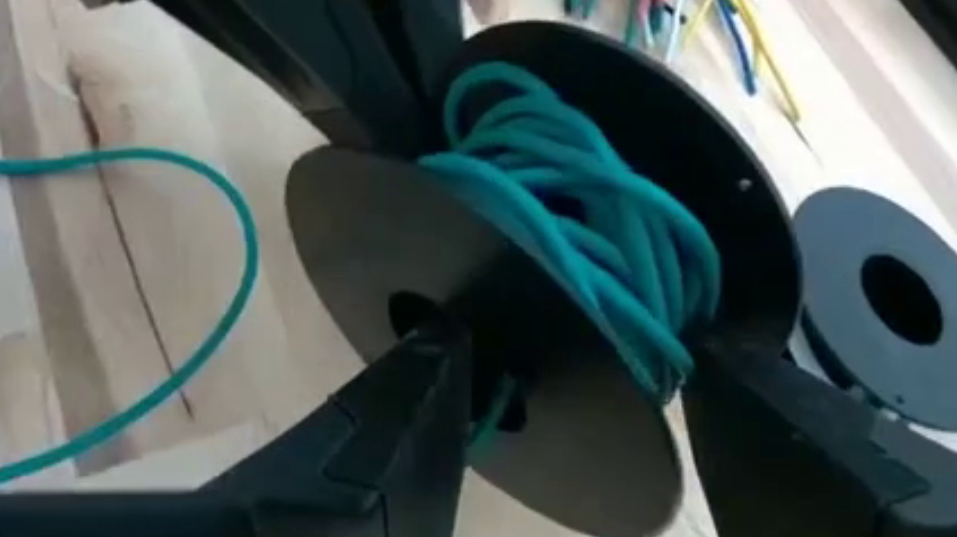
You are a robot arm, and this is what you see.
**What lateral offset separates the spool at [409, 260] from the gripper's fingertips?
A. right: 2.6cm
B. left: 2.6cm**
B. left: 2.6cm

